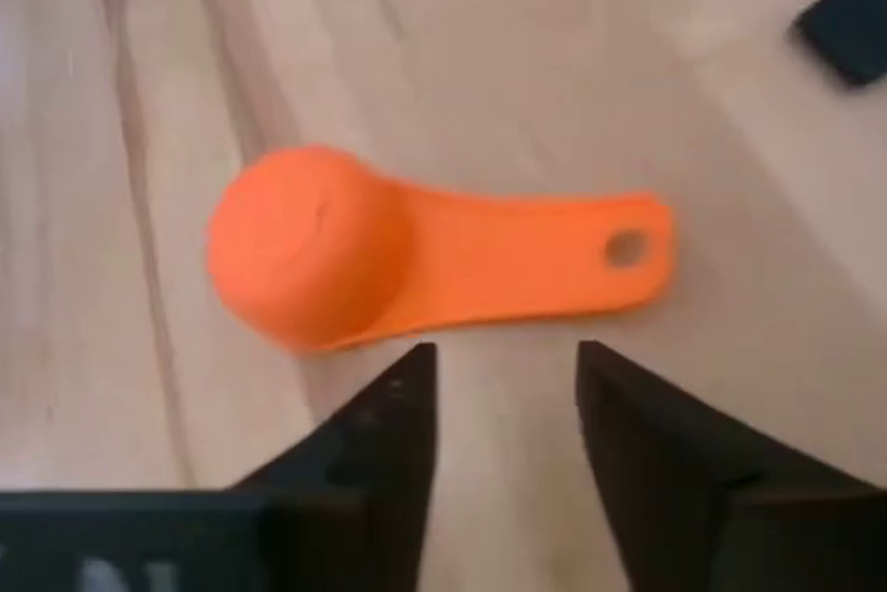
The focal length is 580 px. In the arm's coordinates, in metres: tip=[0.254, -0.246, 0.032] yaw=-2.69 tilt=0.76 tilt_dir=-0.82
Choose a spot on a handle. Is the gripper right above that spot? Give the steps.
Handle: at (540, 260)
Spot straight below the gripper: (543, 412)
Error right in the image ≈ 0.002 m
Error up in the image ≈ 0.039 m
Image right, in the arm's axes = (cos(yaw), sin(yaw)) = (cos(-2.69), sin(-2.69)) = (-0.900, -0.436)
Image up, in the arm's axes = (-sin(yaw), cos(yaw)) = (0.436, -0.900)
Move = error right × image right + error up × image up = 0.002 × (-0.900, -0.436) + 0.039 × (0.436, -0.900) = (0.015, -0.036) m
Goal = tip + move = (0.254, -0.246) + (0.015, -0.036) = (0.269, -0.282) m
Length of the move = √(0.015² + (-0.036)²) = 0.039 m
Lined up (within 0.02 m)? 0.039 ≥ 0.02, so no
